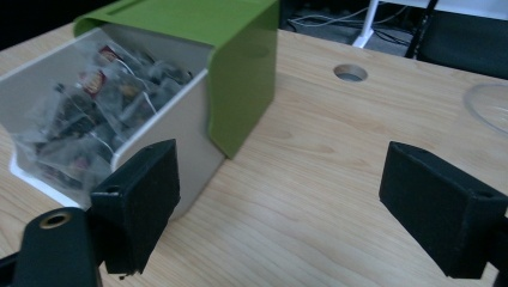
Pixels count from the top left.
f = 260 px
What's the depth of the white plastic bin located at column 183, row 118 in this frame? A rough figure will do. Somewhere near 0.18 meters.
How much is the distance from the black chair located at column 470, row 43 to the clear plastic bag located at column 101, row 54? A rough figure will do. Estimated: 1.00 meters.
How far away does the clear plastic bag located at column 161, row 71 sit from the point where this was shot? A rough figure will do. 0.23 meters from the camera.
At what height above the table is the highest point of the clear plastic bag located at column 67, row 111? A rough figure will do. Its top is 0.11 meters up.
